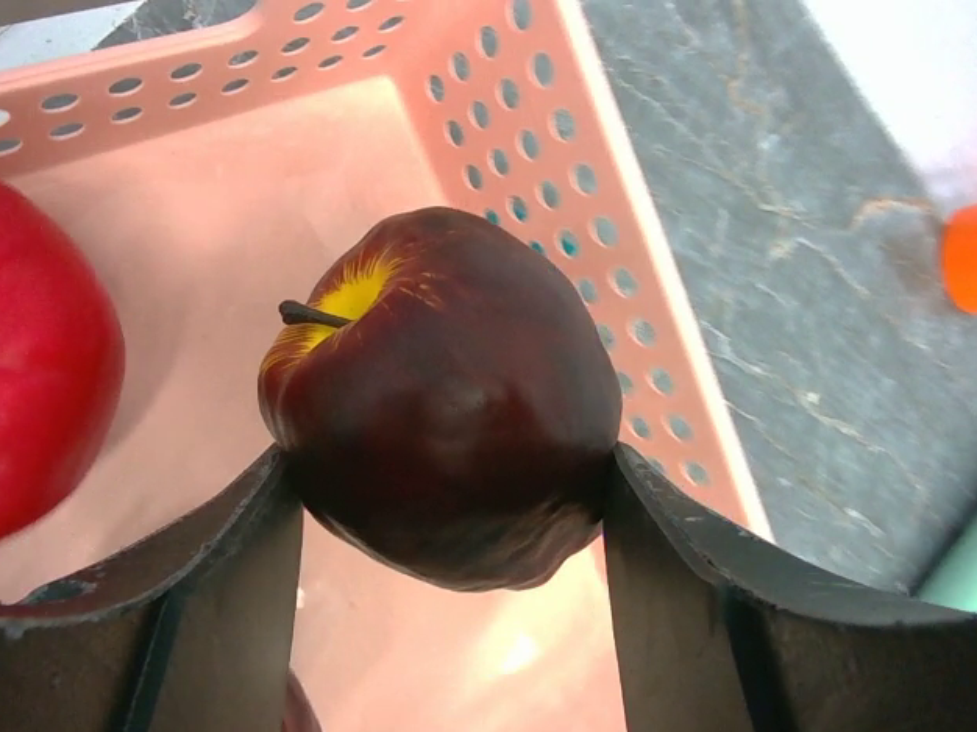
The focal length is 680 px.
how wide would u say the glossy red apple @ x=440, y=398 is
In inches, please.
Roughly 2.6 inches
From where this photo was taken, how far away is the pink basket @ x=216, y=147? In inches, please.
Roughly 7.9 inches
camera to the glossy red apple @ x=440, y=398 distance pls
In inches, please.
Roughly 4.4 inches
